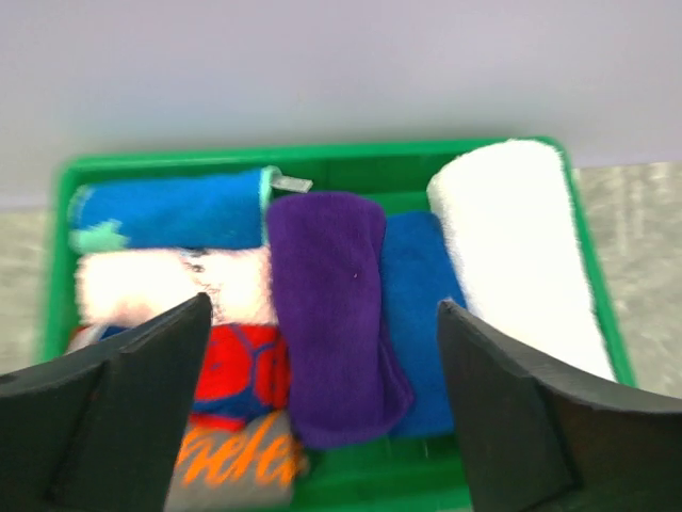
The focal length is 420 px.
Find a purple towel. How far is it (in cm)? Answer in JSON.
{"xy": [352, 392], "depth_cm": 24.9}
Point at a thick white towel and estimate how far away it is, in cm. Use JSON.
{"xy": [124, 287], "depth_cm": 26.6}
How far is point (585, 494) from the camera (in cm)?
6.3
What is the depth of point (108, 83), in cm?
23.4
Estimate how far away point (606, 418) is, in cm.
5.5
